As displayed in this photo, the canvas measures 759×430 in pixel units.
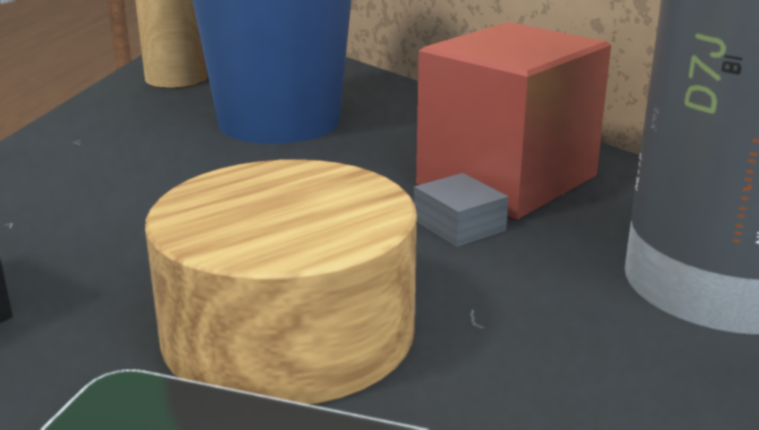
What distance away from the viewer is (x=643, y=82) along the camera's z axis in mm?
309

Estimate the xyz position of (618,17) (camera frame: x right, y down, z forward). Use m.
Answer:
(0.083, -0.069, 0.309)

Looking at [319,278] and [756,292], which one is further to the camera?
[756,292]

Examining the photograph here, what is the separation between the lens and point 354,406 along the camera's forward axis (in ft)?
0.62

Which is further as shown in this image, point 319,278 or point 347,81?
point 347,81

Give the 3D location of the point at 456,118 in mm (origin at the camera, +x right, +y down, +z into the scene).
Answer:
(23, -30, 272)

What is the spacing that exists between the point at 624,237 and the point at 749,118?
73 mm

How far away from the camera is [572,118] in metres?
0.28

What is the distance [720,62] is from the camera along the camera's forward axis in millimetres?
193

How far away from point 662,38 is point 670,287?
0.199 feet

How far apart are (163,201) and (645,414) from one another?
117 millimetres

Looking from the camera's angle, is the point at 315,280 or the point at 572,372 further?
the point at 572,372

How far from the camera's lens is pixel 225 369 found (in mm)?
186

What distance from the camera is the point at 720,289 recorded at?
0.695 feet

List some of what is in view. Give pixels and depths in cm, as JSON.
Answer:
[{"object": "block", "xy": [513, 111], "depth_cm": 25.6}]

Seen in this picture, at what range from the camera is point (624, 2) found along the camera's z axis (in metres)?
0.31

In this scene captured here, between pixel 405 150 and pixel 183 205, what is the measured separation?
5.27 inches

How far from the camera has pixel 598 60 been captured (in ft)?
0.91
